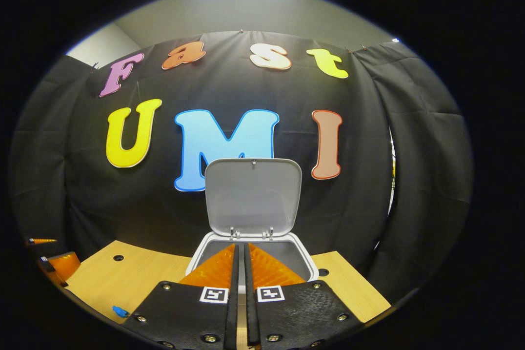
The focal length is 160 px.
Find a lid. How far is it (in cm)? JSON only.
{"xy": [252, 184], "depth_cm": 30.7}
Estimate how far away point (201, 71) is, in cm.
48.8
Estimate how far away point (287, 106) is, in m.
0.493
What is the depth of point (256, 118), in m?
0.486
